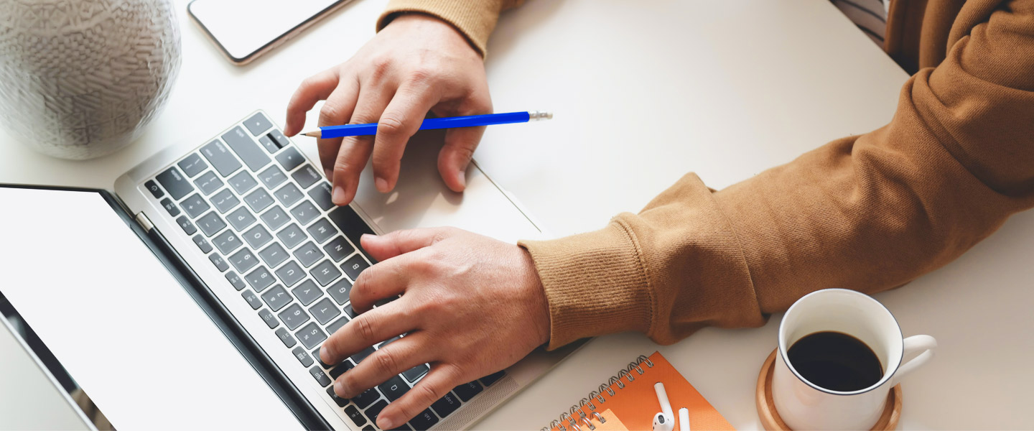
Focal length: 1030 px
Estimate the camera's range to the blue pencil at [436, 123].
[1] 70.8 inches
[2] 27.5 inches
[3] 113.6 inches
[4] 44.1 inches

[2]

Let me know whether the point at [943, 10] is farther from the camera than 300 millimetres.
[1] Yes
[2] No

[1]

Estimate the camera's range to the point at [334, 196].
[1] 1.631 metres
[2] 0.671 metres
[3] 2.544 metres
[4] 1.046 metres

[2]

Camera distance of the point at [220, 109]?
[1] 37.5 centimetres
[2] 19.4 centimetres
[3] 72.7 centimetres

[3]

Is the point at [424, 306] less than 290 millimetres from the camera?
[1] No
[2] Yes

[1]

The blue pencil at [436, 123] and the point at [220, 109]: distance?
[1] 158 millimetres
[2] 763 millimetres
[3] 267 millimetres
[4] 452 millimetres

[1]

